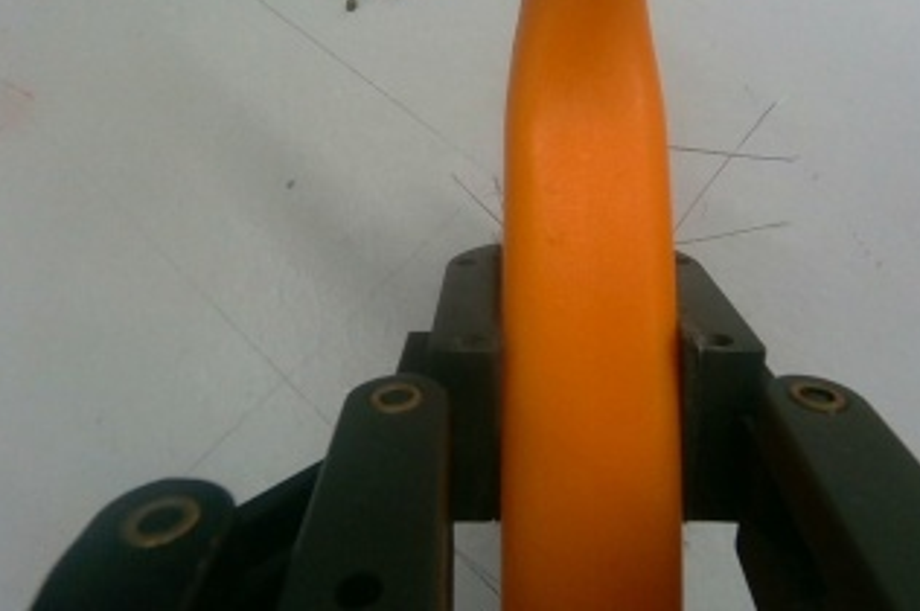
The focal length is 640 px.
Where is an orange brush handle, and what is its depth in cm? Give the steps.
Pixel: (592, 397)
Edge pixels: (505, 261), (673, 261)
Span in pixels = 673 - 505 = 168 px
Physical span ~ 2.2 cm
Distance = focal length * physical span / span in pixels = 640 * 2.2 / 168 = 8.4 cm
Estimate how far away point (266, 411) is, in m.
0.185
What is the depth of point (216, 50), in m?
0.239
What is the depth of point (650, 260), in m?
0.082
